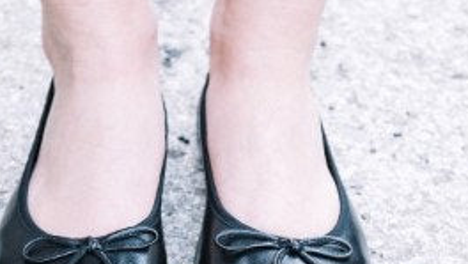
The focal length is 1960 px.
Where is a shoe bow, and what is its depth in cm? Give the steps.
Position in the image: (286, 248)
Edge pixels: (215, 240), (348, 256)
Span in the image = sqrt((348 - 215)**2 + (256 - 240)**2) = 134 px
Actual span ~ 7.1 cm
Depth = focal length * actual span / span in the image = 1960 * 7.1 / 134 = 103.9 cm
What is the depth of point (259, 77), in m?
1.052
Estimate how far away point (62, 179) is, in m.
1.054
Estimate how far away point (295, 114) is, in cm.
106.3
